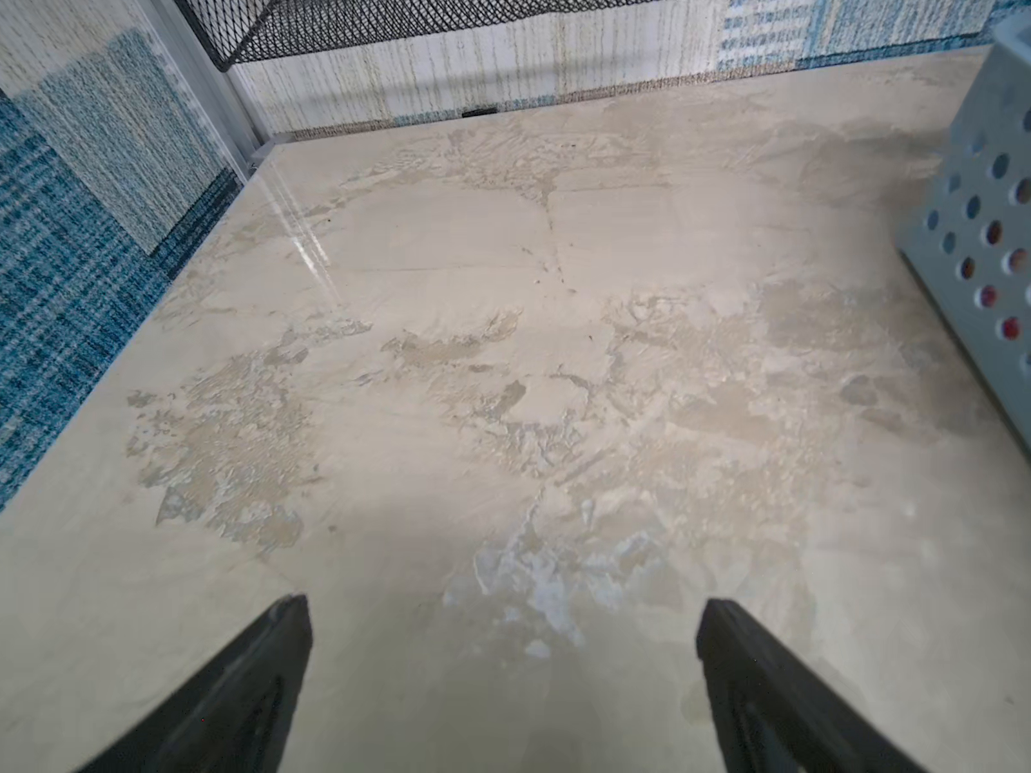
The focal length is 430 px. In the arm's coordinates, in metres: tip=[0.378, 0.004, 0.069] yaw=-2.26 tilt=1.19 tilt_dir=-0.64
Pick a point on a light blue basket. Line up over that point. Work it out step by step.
Light blue basket: at (1025, 245)
Where the gripper would land: (539, 669)
Gap right in the image ≈ 0.171 m
Gap up in the image ≈ 0.098 m
Image right, in the arm's axes = (cos(yaw), sin(yaw)) = (cos(-2.26), sin(-2.26)) = (-0.636, -0.772)
Image up, in the arm's axes = (-sin(yaw), cos(yaw)) = (0.772, -0.636)
Move = gap right × image right + gap up × image up = 0.171 × (-0.636, -0.772) + 0.098 × (0.772, -0.636) = (-0.033, -0.194) m
Target = tip + move = (0.378, 0.004) + (-0.033, -0.194) = (0.345, -0.190) m
Distance to move = √((-0.033)² + (-0.194)²) = 0.197 m
Already lined up (within 0.02 m)? 0.197 ≥ 0.02, so no
